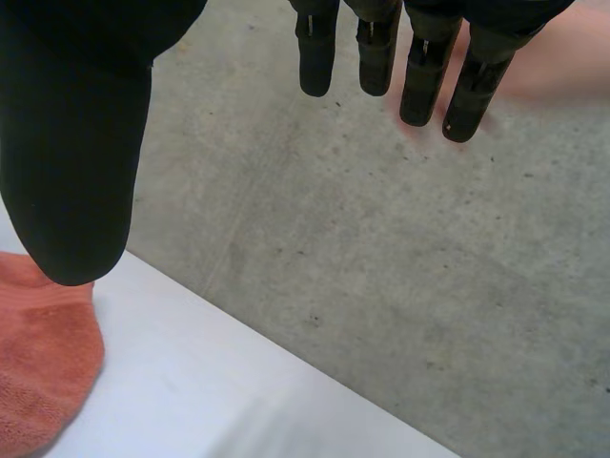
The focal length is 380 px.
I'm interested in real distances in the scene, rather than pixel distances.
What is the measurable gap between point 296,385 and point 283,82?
1.682ft

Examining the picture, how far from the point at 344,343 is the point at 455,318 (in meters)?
0.189

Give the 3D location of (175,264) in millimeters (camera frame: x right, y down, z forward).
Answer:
(-245, 76, 731)

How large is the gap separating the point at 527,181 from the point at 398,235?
21.1 cm

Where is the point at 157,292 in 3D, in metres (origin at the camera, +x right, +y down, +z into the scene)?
(-0.251, 0.116, 0.654)

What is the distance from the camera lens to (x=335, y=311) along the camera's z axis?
0.655 meters

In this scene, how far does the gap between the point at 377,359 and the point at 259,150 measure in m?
0.421

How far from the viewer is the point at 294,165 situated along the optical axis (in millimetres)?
667

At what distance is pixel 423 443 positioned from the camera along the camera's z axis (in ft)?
1.938

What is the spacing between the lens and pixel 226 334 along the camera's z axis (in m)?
0.628

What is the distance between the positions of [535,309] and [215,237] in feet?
1.809

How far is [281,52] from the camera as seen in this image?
66.9 centimetres

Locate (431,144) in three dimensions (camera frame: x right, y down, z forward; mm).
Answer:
(211, -132, 610)

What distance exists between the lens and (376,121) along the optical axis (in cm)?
63.0

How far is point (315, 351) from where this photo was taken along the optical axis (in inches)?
26.18

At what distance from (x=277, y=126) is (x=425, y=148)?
0.258 metres

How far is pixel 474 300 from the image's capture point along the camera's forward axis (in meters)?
0.600

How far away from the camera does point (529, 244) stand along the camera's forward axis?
1.899 feet
